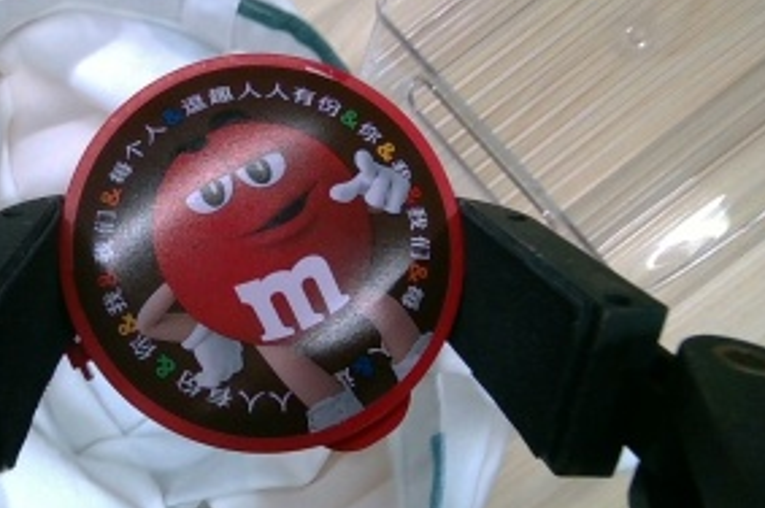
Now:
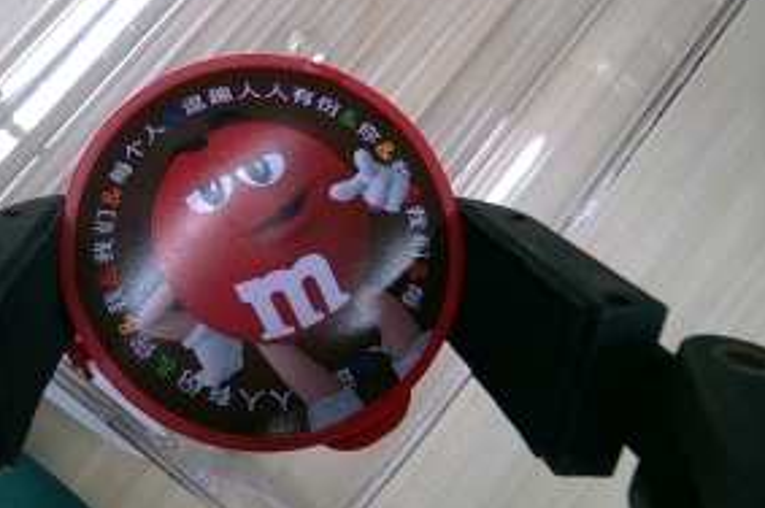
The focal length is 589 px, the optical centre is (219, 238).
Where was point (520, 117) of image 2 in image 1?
out of view
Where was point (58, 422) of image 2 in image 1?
hidden
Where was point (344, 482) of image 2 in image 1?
hidden
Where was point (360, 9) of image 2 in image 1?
[681, 14]
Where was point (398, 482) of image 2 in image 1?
hidden
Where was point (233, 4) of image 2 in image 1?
out of view
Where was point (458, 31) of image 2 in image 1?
[758, 38]
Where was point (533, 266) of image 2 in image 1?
on the gripper
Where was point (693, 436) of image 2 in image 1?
on the gripper
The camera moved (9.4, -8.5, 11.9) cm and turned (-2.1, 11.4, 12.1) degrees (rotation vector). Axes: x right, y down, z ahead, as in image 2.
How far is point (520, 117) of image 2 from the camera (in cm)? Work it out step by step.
Match in image 1: out of view, so can't triangulate
Depth: about 22.1 cm
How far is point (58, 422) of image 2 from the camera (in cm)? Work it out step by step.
Match in image 1: hidden, so can't triangulate
Depth: about 19.8 cm
